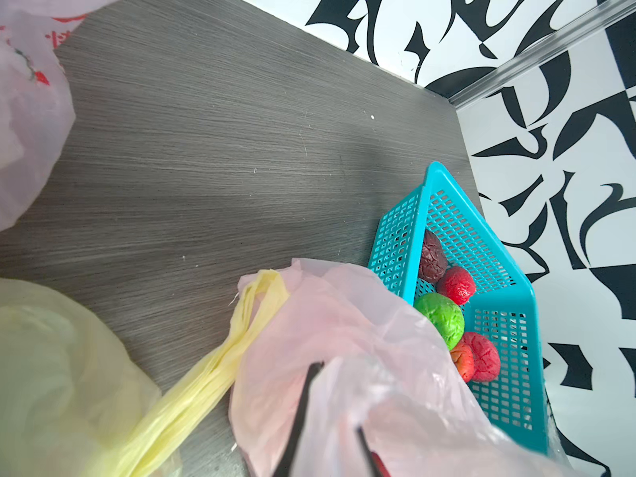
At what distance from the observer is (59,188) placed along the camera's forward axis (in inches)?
7.38

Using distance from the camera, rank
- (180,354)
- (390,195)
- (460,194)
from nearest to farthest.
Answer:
(180,354), (460,194), (390,195)

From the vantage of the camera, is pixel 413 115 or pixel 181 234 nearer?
pixel 181 234

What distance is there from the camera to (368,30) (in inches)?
17.35

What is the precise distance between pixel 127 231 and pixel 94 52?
145mm

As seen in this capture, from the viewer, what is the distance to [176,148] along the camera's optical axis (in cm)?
24.4

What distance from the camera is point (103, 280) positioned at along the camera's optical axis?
19.3cm

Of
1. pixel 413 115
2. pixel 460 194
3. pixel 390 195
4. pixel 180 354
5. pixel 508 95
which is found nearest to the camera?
pixel 180 354

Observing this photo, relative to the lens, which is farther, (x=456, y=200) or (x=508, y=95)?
(x=508, y=95)

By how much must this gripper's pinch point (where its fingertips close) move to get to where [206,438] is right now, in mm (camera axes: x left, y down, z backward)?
(88, 100, -117)

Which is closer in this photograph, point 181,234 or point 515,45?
point 181,234

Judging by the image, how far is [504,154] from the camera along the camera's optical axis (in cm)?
70.5

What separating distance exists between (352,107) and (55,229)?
402 mm

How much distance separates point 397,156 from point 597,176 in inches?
18.64

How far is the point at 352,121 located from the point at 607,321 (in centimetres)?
70.5

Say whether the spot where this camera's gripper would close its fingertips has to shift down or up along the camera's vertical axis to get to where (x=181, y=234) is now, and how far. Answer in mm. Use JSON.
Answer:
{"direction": "up", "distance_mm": 52}

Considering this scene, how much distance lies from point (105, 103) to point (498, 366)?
22.37 inches

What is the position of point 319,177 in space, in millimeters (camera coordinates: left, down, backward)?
(-2, -77, -353)

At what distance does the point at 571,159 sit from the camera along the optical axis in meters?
0.610

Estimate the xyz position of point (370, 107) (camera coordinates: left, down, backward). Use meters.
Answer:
(-0.093, -0.218, -0.471)

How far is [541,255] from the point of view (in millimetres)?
673

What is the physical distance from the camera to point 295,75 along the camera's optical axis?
1.203 feet

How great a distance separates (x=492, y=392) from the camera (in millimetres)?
426

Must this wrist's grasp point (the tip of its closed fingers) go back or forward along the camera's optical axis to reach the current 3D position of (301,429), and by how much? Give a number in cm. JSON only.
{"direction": "back", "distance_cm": 3.0}

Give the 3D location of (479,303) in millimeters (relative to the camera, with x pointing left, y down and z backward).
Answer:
(-317, 119, -526)

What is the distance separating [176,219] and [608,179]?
0.827 metres

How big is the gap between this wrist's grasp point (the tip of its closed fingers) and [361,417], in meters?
0.044
